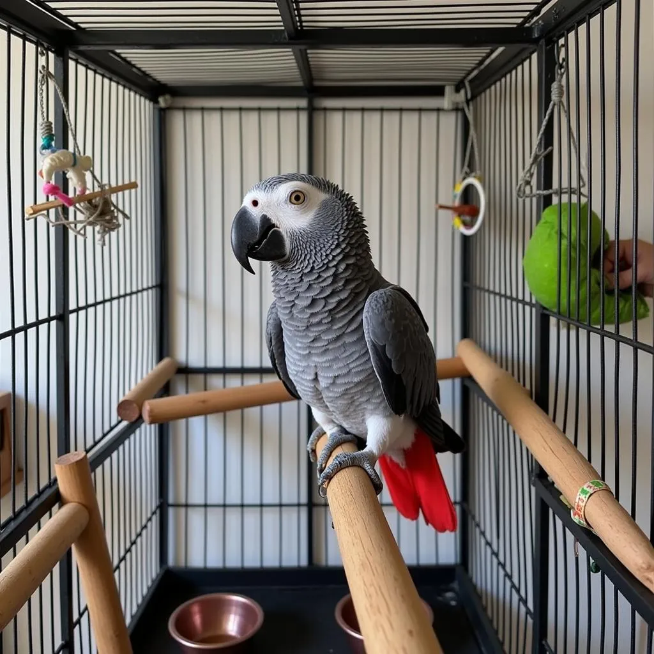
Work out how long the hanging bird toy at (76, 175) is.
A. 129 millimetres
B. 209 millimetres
B
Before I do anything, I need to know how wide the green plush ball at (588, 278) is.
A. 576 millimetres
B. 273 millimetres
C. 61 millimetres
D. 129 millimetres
D
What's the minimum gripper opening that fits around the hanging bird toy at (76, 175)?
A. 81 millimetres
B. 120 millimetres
B
